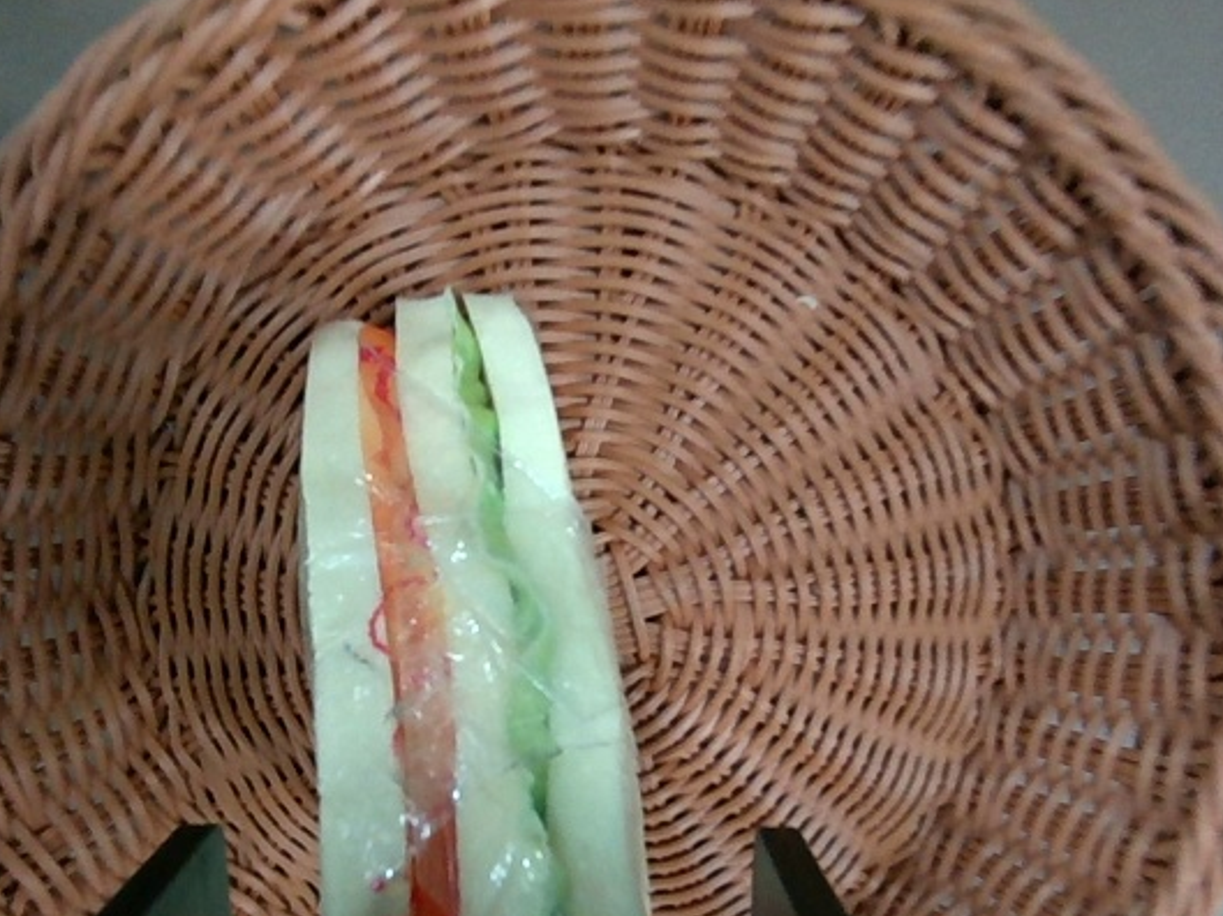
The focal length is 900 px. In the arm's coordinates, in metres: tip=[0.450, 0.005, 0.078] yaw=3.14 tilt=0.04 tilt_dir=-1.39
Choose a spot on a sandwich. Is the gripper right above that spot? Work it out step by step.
Sandwich: at (468, 755)
Spot straight below the gripper: (496, 842)
Error right in the image ≈ -0.002 m
Error up in the image ≈ 0.026 m
Image right, in the arm's axes = (cos(yaw), sin(yaw)) = (cos(3.14), sin(3.14)) = (-1.000, 0.002)
Image up, in the arm's axes = (-sin(yaw), cos(yaw)) = (-0.002, -1.000)
Move = error right × image right + error up × image up = -0.002 × (-1.000, 0.002) + 0.026 × (-0.002, -1.000) = (0.002, -0.026) m
Target = tip + move = (0.450, 0.005) + (0.002, -0.026) = (0.452, -0.021) m
Distance to move = √(0.002² + (-0.026)²) = 0.026 m
Lined up (within 0.02 m)? 0.026 ≥ 0.02, so no
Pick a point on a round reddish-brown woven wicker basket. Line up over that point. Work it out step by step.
Round reddish-brown woven wicker basket: at (925, 570)
Spot straight below the gripper: (496, 842)
Error right in the image ≈ 0.100 m
Error up in the image ≈ 0.040 m
Image right, in the arm's axes = (cos(yaw), sin(yaw)) = (cos(3.14), sin(3.14)) = (-1.000, 0.002)
Image up, in the arm's axes = (-sin(yaw), cos(yaw)) = (-0.002, -1.000)
Move = error right × image right + error up × image up = 0.100 × (-1.000, 0.002) + 0.040 × (-0.002, -1.000) = (-0.100, -0.040) m
Target = tip + move = (0.450, 0.005) + (-0.100, -0.040) = (0.350, -0.035) m
Distance to move = √((-0.100)² + (-0.040)²) = 0.108 m
Lined up to begin with (within 0.02 m)? 0.108 ≥ 0.02, so no
